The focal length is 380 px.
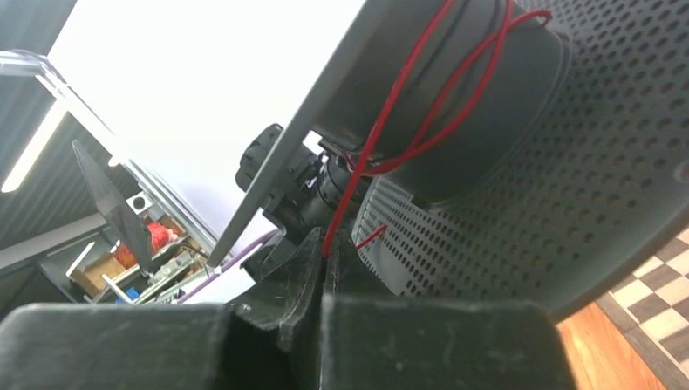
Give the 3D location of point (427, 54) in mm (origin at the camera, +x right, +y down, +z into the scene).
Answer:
(26, -44, 116)

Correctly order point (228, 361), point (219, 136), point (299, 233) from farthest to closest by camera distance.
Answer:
point (219, 136) > point (299, 233) > point (228, 361)

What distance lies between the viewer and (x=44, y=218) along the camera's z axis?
365.0 centimetres

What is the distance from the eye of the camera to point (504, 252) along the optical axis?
0.10 metres

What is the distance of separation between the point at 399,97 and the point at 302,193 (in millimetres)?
233

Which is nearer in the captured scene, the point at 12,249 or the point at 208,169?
the point at 208,169

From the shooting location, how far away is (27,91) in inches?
101.46

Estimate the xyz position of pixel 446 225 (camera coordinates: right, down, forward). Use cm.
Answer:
(3.6, 1.1, 13.5)

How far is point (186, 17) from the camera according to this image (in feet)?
2.23

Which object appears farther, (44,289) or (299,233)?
(44,289)

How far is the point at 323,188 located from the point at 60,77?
2.624 feet

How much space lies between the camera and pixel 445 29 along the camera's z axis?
0.12 m

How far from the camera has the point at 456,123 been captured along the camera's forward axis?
12.0cm

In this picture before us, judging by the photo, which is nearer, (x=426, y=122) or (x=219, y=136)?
(x=426, y=122)

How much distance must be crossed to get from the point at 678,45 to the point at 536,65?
37mm

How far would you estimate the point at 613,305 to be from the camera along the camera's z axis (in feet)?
1.37

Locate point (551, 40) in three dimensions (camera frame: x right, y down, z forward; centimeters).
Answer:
(6.5, -4.9, 11.7)

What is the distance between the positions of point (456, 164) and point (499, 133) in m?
0.02

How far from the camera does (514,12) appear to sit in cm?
11.8

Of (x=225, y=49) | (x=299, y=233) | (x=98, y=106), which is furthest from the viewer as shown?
(x=98, y=106)

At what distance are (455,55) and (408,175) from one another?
0.05m

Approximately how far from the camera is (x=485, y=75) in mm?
115

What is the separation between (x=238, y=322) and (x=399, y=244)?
125 mm
